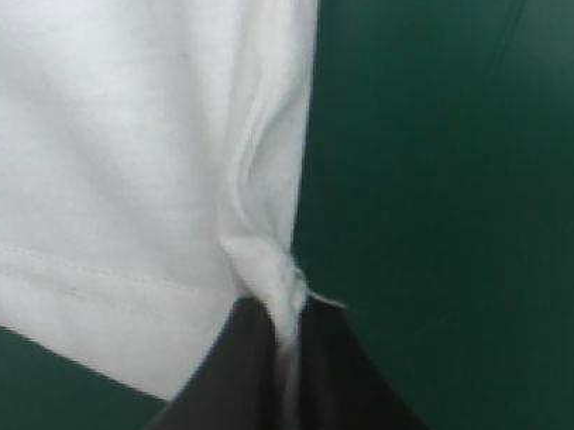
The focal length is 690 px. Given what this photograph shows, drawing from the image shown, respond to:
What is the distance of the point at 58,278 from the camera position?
16.2 centimetres

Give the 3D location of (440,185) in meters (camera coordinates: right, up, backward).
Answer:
(0.031, 0.006, -0.142)

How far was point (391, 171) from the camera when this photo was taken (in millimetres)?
142

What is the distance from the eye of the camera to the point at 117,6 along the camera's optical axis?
129 mm

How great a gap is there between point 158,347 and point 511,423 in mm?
84

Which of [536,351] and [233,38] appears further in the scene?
[536,351]

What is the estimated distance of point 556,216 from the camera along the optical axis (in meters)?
0.141

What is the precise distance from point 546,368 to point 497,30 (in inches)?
3.07

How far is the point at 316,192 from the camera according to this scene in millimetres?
147

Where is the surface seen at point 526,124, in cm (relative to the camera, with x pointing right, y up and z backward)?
(4.6, 1.7, -13.3)

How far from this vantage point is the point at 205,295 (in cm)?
15.6

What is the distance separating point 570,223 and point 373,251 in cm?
4.0

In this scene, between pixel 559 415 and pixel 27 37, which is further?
pixel 559 415

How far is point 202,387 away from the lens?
0.296 ft

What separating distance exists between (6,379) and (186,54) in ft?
0.342

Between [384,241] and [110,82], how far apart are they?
0.065 m

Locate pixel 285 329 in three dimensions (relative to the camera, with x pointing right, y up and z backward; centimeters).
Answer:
(0.0, -1.8, -11.3)

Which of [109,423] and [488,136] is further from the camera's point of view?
[109,423]

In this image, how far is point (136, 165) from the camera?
0.466 ft

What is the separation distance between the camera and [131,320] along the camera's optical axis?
0.532 feet

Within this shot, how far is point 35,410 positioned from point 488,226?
4.92 inches
